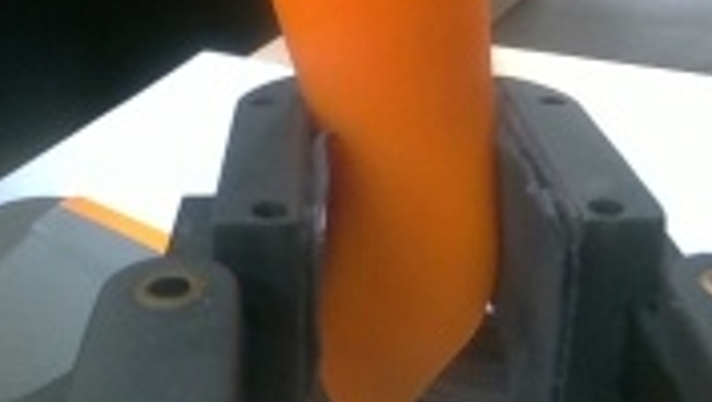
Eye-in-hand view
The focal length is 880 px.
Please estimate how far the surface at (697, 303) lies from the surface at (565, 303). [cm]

1.3 cm.

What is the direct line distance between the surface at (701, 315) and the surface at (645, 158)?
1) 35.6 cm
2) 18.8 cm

1

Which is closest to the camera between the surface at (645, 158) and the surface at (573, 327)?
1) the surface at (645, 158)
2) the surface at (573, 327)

2

